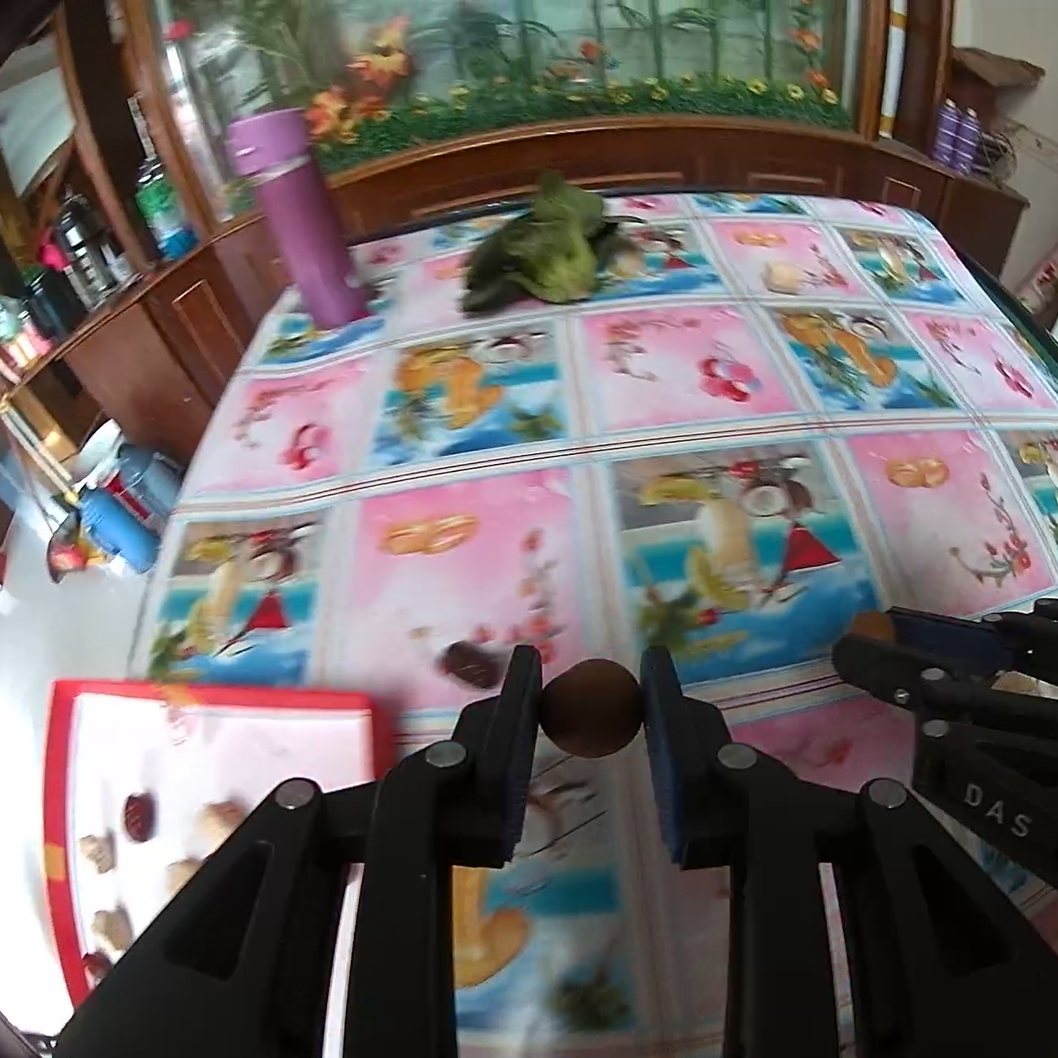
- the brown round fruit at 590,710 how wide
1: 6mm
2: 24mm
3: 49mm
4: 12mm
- 2
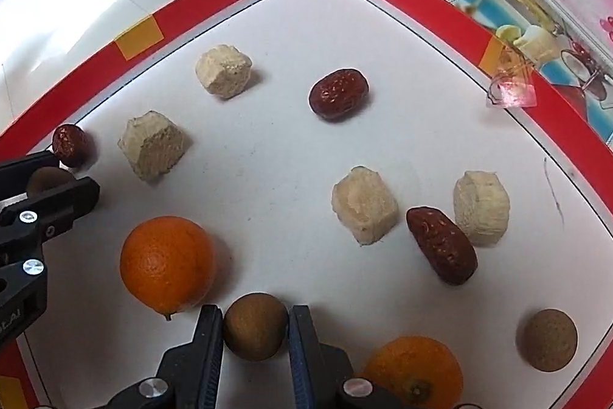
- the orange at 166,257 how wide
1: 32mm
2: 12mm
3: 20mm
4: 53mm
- 1
